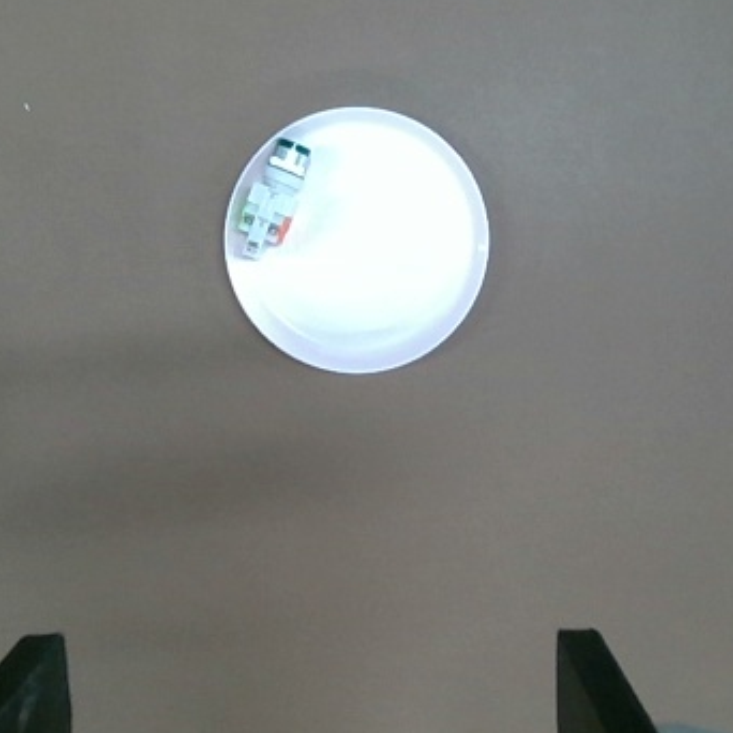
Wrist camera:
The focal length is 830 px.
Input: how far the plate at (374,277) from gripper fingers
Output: ~446 mm
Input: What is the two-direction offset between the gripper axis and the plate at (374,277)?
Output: right 20 mm, up 58 mm
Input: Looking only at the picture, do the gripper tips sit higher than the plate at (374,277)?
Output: no
